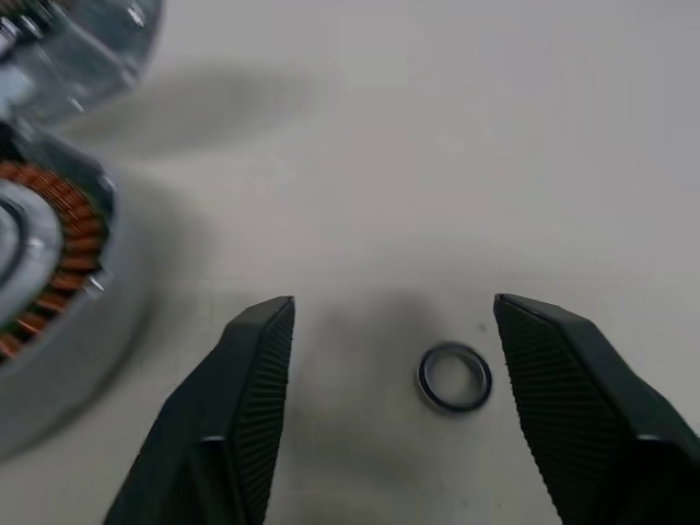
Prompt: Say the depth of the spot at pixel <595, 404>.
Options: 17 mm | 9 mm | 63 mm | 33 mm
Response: 63 mm

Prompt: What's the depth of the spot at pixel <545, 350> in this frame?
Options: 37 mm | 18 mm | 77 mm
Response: 77 mm

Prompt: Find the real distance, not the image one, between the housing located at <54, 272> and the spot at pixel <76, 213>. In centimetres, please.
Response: 2.0 cm

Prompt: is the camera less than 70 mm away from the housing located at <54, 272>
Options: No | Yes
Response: No

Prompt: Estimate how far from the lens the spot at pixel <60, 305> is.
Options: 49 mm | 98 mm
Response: 98 mm

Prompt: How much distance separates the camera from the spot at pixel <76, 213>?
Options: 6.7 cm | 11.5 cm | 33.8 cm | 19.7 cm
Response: 11.5 cm

